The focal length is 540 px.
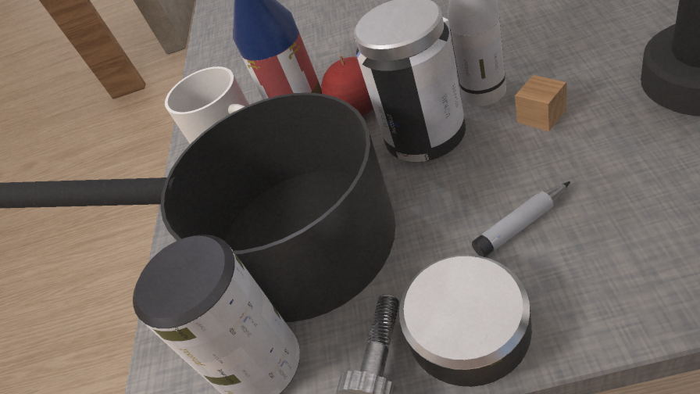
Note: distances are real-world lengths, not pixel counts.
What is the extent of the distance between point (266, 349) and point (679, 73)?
15.18 inches

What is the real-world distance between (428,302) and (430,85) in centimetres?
17.7

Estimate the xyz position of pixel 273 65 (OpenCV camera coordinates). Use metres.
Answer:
(-0.073, -0.124, 0.514)

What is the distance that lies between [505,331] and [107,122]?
1.96m

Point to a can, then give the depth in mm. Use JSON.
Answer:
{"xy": [466, 320], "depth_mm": 348}

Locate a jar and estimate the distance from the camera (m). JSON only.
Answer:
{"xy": [411, 78], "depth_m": 0.431}

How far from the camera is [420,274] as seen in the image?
1.250ft

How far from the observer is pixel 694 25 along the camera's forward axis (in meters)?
0.42

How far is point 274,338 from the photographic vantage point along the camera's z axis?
0.36 meters

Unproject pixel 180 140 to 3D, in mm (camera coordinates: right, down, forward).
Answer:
(-200, -67, 644)

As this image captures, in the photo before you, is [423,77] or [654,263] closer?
[654,263]

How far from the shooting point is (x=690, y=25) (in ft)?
1.38

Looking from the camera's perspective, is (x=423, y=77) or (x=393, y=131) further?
(x=393, y=131)

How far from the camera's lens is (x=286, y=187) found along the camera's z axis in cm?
52.9

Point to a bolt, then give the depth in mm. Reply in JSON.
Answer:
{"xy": [374, 354], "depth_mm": 360}

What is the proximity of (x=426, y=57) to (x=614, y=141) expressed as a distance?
6.97 inches

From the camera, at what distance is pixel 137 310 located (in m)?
0.32

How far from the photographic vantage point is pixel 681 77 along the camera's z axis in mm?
436

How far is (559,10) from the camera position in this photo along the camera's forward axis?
60.2 cm

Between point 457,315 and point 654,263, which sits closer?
point 457,315
